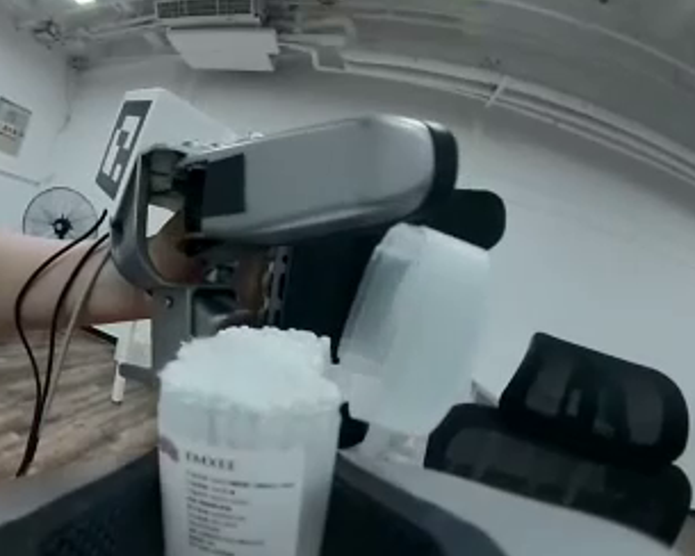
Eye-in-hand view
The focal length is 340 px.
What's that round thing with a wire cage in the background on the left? A fan
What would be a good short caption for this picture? Gripper beside an open tub of cotton swabs
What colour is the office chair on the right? Black
Say which is more distant from the camera: the point at x=12, y=124 or the cotton swab container at x=240, y=500. point at x=12, y=124
How far into the scene is the point at x=434, y=459, counting from the camera, in feet? 1.8
From the camera, how far is the point at x=479, y=19, in feet? 7.8
